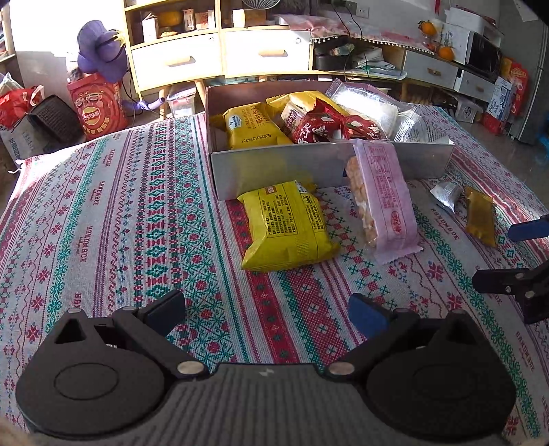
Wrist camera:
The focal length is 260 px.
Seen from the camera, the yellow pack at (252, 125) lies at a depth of 21.3 cm.
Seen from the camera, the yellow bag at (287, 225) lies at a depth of 15.5 cm.
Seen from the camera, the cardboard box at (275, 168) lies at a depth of 19.5 cm.
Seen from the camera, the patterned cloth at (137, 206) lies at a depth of 21.3 cm.
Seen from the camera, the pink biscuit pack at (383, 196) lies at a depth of 16.3 cm.
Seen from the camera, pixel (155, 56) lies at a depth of 78.5 cm.
